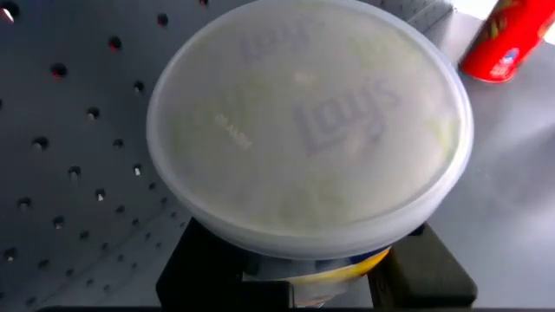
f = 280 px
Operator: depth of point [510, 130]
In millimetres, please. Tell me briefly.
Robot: About 334 mm.
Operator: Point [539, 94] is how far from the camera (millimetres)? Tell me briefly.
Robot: 365 mm or so.
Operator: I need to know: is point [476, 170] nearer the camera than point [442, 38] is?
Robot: yes
